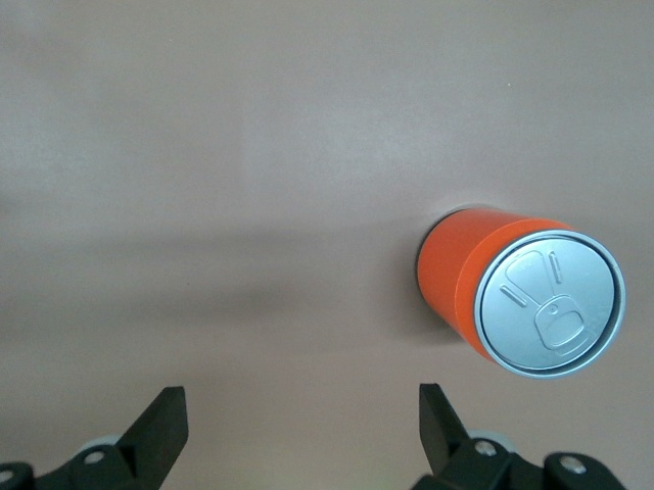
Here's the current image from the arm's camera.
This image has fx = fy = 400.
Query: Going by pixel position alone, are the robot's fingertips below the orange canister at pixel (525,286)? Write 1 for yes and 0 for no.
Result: 1
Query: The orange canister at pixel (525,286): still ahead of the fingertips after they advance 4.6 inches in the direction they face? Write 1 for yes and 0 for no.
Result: 1
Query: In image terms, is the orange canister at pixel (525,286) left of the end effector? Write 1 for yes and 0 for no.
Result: 0
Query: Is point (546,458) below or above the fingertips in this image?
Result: below
